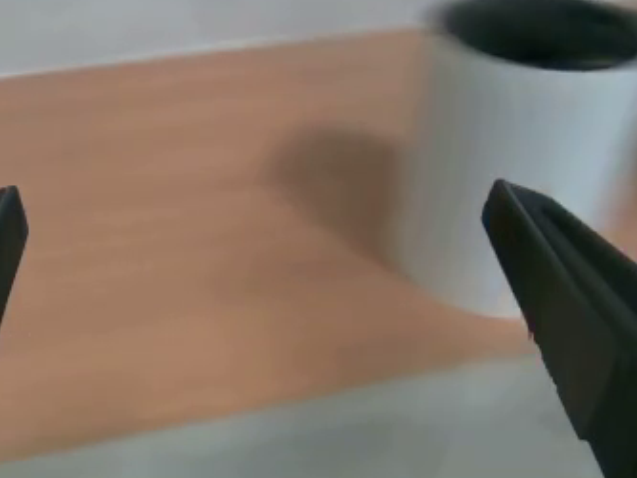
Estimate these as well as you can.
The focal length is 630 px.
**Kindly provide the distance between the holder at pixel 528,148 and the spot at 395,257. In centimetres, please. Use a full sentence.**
Taking depth into account, the holder at pixel 528,148 and the spot at 395,257 are 16.6 centimetres apart.

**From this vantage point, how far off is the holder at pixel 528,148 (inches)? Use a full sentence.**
Seen from the camera, the holder at pixel 528,148 lies at a depth of 16.3 inches.

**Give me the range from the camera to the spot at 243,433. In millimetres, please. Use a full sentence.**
The estimated depth of the spot at 243,433 from the camera is 443 millimetres.

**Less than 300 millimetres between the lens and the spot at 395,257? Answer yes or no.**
No

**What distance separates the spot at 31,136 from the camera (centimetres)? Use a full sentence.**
From where the picture was taken, the spot at 31,136 is about 63.3 centimetres away.

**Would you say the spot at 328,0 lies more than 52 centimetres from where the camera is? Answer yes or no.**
Yes

